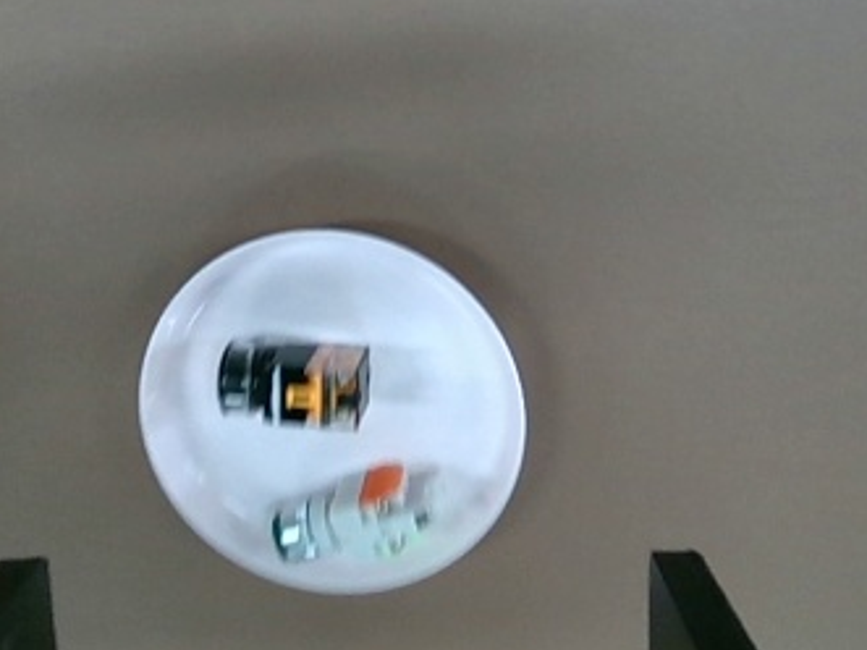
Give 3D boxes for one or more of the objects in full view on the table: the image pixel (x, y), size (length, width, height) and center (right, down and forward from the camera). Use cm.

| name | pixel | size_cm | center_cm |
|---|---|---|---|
| white round plate | [446, 389] | [18.1, 17.6, 1.8] | [-4.9, 4.2, 49.6] |

